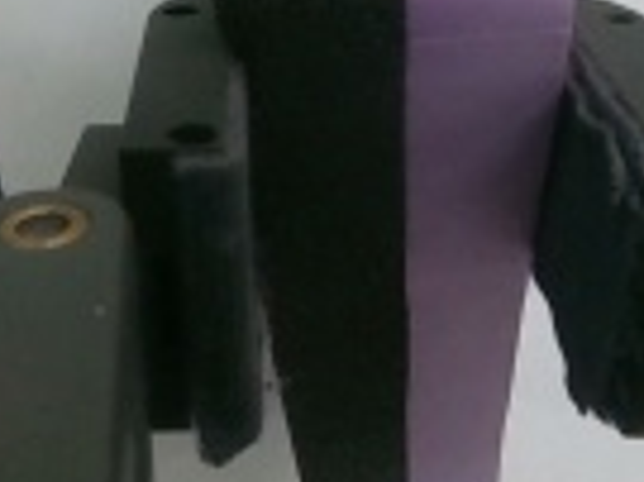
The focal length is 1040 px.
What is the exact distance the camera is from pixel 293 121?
0.325 feet

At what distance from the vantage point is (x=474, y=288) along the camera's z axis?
0.117m

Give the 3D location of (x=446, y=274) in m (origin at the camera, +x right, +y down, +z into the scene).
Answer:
(0.014, 0.004, 0.115)

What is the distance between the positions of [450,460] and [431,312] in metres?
0.034

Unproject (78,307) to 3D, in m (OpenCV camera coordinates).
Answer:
(-0.016, 0.004, 0.070)

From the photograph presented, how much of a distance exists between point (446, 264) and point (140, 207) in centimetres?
4.2

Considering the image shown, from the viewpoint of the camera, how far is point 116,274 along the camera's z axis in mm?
73

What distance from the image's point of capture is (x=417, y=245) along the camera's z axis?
11.0 cm

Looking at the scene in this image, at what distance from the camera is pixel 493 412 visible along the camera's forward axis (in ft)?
0.449

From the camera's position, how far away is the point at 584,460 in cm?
22.8

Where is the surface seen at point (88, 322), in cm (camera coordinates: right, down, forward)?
(-1.5, 0.5, 6.8)

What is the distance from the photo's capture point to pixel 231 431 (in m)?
0.091

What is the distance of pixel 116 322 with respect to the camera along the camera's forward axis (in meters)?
0.069

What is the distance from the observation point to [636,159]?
0.284 ft
